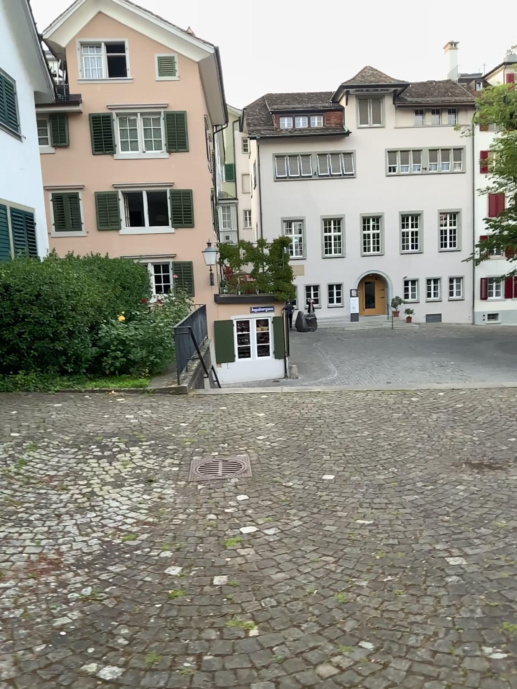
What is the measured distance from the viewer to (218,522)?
161 inches

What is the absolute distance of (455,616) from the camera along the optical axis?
109 inches

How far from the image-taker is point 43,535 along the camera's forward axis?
387cm

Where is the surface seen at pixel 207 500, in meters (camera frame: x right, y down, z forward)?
(-0.41, 1.25, 4.53)

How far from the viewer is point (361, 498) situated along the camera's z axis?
4.47 metres

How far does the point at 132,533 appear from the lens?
391cm

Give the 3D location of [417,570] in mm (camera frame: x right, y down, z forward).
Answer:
(892, 1290, 3242)

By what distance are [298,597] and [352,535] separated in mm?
881

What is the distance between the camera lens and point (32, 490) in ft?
15.4

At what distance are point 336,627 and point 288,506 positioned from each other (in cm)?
168

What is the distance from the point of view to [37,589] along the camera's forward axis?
3.14 metres

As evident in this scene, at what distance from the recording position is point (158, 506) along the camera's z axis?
4406 millimetres

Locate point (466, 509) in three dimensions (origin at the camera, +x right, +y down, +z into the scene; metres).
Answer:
(1.49, 1.20, 4.14)

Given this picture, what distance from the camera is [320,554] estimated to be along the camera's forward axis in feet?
11.5
